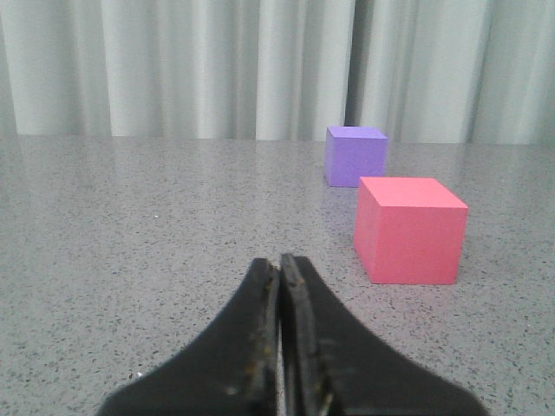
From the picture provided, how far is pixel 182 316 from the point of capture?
263 mm

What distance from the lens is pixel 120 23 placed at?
2.098ft

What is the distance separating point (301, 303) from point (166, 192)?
390 mm

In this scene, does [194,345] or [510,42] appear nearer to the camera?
[194,345]

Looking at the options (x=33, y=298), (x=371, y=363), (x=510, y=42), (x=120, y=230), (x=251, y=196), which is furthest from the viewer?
(x=510, y=42)

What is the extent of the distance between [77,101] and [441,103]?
0.60 metres

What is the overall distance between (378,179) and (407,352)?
137mm

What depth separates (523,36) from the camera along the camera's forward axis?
2.265 feet

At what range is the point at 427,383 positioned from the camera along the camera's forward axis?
0.203 ft

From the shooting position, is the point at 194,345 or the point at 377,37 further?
the point at 377,37

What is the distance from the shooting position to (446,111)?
2.362 ft

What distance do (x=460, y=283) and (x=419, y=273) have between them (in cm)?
3.4

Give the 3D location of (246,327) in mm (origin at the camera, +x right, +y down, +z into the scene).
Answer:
(-6, 26, 80)

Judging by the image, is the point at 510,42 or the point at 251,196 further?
the point at 510,42

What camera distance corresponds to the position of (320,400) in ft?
0.21

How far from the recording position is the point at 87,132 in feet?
2.38

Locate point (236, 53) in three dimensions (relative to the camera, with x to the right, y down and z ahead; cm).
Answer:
(-6.8, -21.9, 68.8)

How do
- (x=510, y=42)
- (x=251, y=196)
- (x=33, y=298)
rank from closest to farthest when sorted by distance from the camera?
(x=33, y=298), (x=251, y=196), (x=510, y=42)

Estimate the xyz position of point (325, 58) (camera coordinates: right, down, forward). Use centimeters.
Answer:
(7.6, -20.8, 68.1)

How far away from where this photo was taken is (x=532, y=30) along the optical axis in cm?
68.2

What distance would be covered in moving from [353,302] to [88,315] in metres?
0.17

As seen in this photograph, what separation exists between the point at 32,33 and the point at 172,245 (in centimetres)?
49.1

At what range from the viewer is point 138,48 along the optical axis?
0.66 metres
